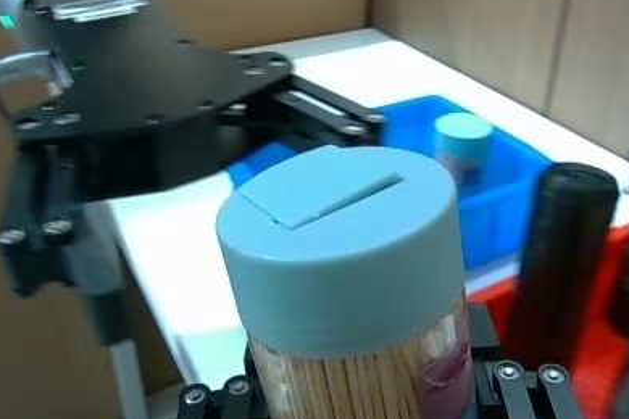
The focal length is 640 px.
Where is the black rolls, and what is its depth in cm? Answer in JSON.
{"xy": [565, 250], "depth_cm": 32.9}
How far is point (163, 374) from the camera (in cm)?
107.1
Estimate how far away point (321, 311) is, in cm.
10.3
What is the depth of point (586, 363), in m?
0.425
